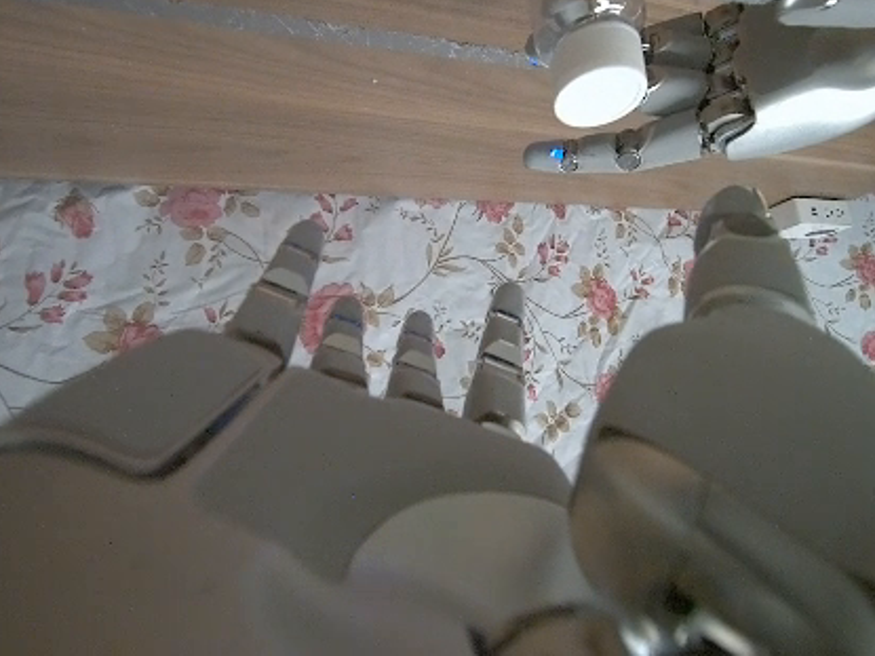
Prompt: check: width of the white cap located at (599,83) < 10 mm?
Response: no

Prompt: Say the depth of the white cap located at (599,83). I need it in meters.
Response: 0.174

